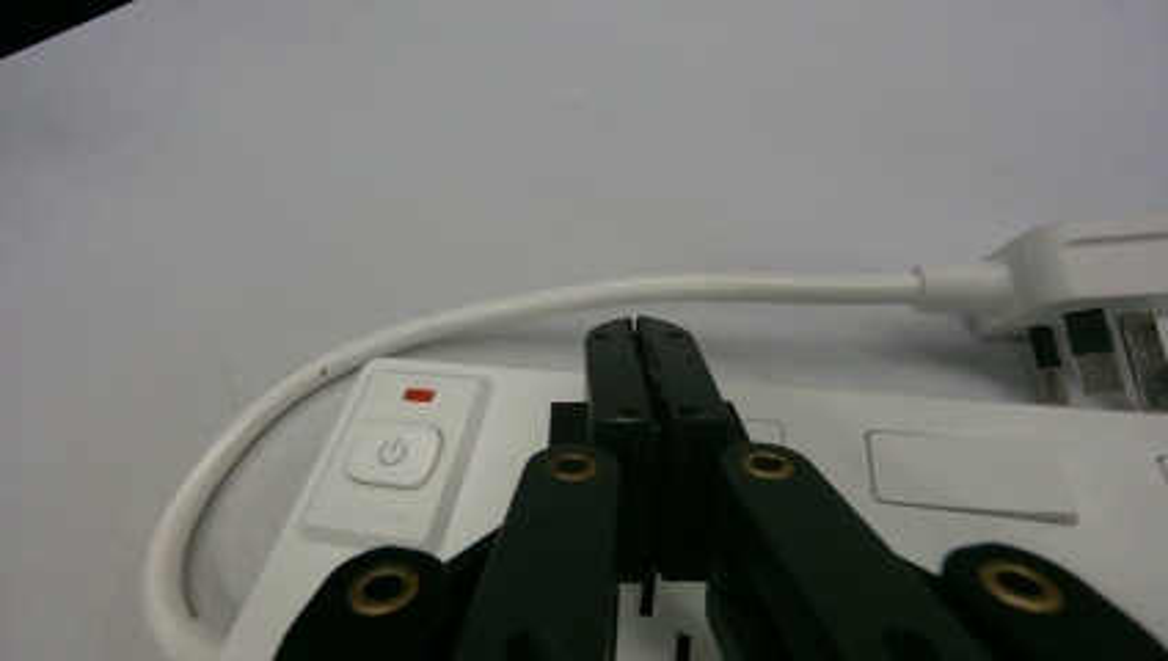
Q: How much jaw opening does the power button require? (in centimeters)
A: 1.2 cm
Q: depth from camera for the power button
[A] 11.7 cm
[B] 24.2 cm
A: A
